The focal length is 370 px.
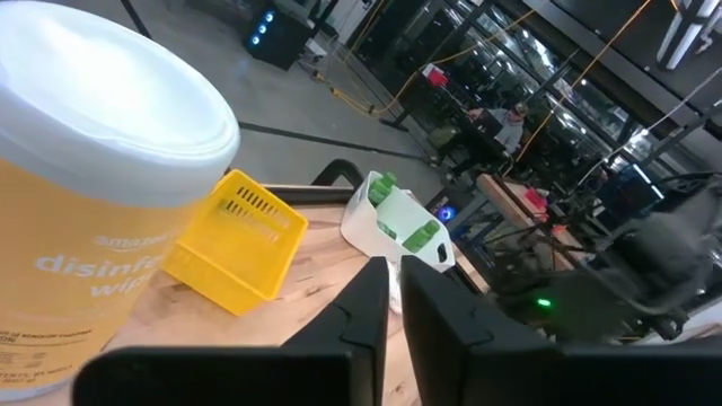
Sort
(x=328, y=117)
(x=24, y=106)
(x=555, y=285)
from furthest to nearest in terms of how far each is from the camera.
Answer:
(x=328, y=117), (x=555, y=285), (x=24, y=106)

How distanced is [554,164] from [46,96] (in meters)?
4.016

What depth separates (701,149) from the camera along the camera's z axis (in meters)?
3.103

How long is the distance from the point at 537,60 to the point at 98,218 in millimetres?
4347

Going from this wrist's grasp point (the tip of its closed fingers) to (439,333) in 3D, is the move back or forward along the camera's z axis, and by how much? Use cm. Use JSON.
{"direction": "back", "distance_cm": 4.0}

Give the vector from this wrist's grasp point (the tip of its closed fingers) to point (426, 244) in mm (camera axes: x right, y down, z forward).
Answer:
(112, 53, 594)

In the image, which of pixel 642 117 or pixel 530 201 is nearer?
pixel 530 201

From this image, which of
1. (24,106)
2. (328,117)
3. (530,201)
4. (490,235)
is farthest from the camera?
(328,117)

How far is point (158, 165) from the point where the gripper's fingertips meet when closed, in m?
0.109

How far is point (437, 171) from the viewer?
4587mm

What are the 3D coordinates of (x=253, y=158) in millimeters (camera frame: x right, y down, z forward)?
(-676, -296, 2246)

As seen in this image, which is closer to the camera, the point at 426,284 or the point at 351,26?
the point at 426,284

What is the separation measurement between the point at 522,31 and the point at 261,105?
288.6 centimetres

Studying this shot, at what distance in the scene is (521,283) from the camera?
0.433 m

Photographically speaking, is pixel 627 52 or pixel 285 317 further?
pixel 627 52

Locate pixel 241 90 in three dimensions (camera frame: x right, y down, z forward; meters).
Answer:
(-0.932, -0.890, 2.798)

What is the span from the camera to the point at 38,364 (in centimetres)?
20.9

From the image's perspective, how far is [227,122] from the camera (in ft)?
0.642

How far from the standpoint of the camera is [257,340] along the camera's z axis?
14.69 inches

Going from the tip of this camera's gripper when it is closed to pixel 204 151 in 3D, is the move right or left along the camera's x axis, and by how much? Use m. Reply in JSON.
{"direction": "left", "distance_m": 0.084}

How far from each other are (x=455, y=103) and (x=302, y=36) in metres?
1.752

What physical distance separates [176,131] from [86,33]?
0.191 ft

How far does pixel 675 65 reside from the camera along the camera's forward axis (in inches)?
117.37

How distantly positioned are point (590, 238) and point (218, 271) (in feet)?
8.212

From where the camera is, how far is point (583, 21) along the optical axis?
138.54 inches

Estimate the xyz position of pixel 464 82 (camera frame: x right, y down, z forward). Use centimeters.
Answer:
(115.5, -141.7, 417.2)

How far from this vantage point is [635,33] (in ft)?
10.799
